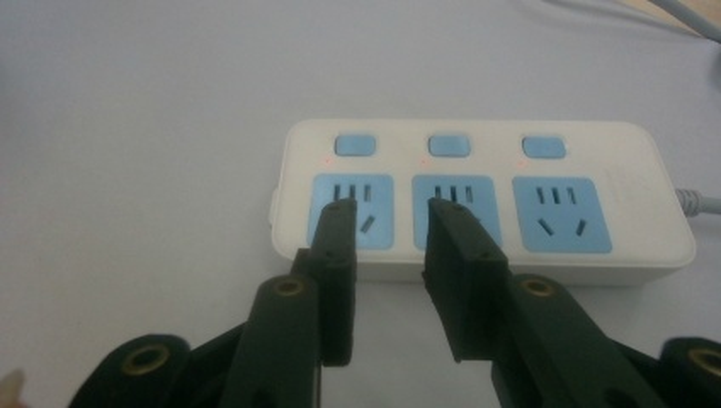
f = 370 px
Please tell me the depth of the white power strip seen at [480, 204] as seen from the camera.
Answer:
Roughly 15.2 cm.
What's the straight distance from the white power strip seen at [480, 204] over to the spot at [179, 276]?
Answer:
Roughly 13.9 cm.
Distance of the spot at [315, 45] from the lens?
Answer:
Roughly 24.2 cm.
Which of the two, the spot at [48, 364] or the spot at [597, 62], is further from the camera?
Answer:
The spot at [597, 62].
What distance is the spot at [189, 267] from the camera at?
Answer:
Roughly 17.4 cm.
